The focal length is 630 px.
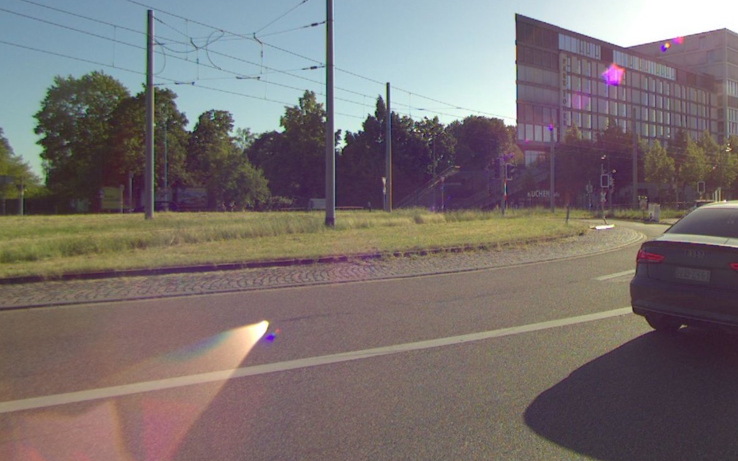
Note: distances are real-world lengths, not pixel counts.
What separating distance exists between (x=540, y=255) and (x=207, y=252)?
6541mm

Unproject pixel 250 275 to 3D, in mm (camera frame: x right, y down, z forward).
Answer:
(-1772, 643, 10094)

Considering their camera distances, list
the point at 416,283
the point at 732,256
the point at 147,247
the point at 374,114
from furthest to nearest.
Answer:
1. the point at 374,114
2. the point at 147,247
3. the point at 416,283
4. the point at 732,256

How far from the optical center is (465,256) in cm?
1220

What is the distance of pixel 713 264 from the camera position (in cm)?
488

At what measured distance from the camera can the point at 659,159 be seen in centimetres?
6908

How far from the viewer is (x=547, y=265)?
1119 centimetres

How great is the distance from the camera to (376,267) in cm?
1085

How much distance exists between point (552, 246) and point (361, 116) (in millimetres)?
55733

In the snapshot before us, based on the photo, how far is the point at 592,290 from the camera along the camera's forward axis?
27.9ft

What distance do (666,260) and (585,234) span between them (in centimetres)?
1255

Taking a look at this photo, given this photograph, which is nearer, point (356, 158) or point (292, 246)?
point (292, 246)

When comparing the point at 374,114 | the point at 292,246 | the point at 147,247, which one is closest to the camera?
the point at 292,246

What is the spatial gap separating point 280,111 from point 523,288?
218 feet

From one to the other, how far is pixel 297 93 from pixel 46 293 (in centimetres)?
6405

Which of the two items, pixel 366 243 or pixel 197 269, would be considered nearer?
pixel 197 269

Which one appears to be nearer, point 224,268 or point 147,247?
point 224,268

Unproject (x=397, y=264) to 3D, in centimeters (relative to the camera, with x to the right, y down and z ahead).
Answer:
(54, 58, 1131)

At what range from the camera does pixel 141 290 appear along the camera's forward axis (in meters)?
9.17

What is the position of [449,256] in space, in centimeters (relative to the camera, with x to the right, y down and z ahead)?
(157, 49, 1216)

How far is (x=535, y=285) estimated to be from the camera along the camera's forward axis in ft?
29.3

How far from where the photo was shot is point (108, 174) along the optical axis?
274 ft

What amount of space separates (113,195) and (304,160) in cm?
2865
